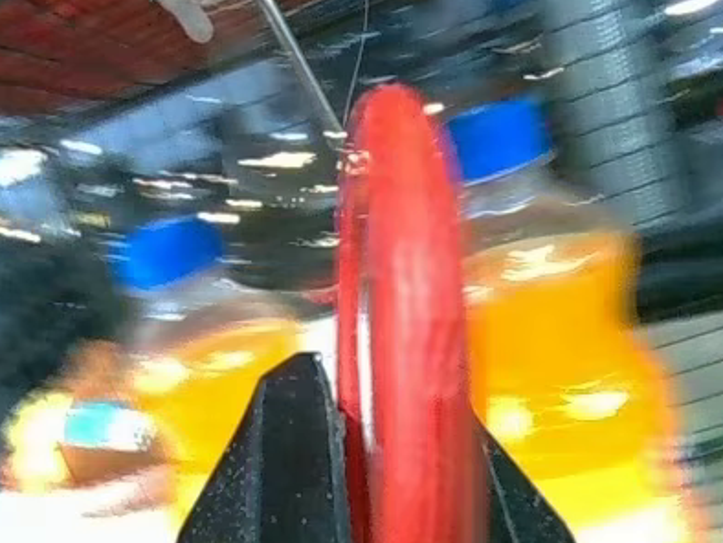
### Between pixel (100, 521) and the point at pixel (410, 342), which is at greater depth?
pixel (100, 521)

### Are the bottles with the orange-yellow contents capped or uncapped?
Capped.

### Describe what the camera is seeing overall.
A glossy red rounded object stands upright in the middle, just beyond the dark gripper fingers. Behind it are two blurry bottles of orange-yellow liquid, one on each side. The background is dark and streaked with bright reflections, with a reddish surface in the upper left corner.

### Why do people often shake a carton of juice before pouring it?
Shaking mixes the pulp that has settled at the bottom back into the juice.

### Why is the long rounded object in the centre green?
It isn't green; it's red.

